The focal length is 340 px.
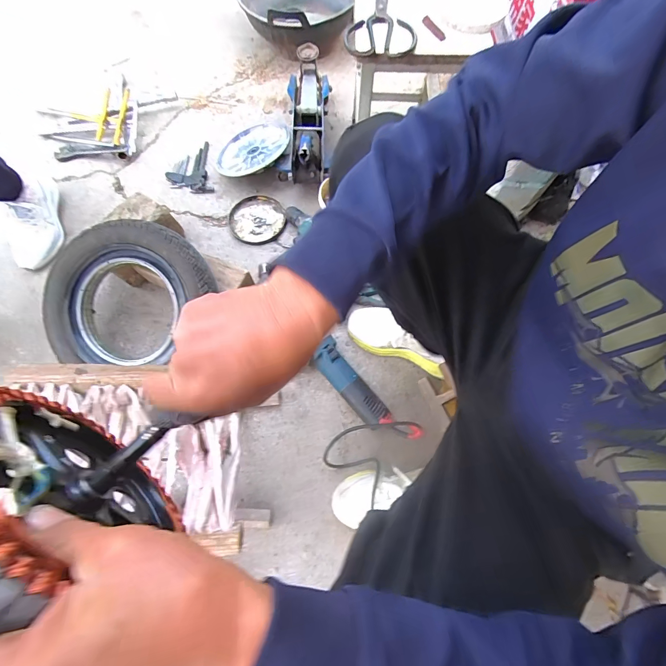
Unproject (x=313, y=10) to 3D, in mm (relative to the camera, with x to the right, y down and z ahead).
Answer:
(-62, -1037, 1101)

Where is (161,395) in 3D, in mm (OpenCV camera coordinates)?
(-119, 43, 236)

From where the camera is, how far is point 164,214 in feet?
2.538

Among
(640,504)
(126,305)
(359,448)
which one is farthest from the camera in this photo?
(126,305)

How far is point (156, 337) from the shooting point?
78.4 centimetres

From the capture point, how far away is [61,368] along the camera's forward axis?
0.443 metres

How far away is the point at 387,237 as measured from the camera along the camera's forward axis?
0.788 ft

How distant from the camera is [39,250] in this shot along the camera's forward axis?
0.823 m

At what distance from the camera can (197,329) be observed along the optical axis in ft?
0.761

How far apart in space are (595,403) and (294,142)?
0.830 meters

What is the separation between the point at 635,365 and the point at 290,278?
0.245m

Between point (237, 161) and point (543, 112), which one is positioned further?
point (237, 161)

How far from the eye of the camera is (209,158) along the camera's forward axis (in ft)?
3.068

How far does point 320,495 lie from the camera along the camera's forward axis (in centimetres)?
66.4

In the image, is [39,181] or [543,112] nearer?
[543,112]

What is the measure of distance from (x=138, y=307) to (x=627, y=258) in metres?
0.866

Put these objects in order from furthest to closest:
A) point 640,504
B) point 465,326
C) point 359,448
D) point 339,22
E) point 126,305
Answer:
point 339,22, point 126,305, point 359,448, point 465,326, point 640,504

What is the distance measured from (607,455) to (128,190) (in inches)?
42.98

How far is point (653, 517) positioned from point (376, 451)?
53.8 cm

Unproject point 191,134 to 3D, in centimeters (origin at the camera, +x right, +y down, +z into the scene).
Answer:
(-39.2, -55.0, 94.8)

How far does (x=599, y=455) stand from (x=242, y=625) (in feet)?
0.756

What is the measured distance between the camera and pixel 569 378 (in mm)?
289

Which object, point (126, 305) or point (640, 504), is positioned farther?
point (126, 305)
